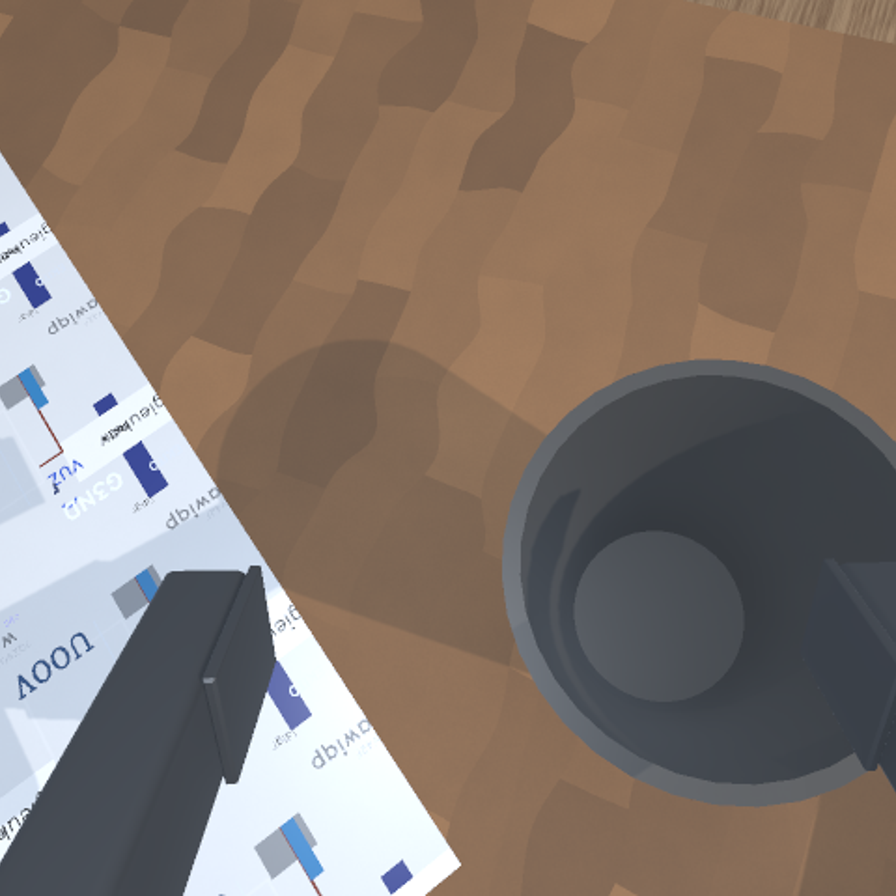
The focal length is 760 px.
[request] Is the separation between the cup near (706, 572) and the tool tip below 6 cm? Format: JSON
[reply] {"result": false}
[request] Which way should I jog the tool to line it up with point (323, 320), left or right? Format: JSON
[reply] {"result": "left"}
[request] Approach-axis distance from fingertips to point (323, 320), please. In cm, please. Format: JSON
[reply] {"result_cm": 14.6}
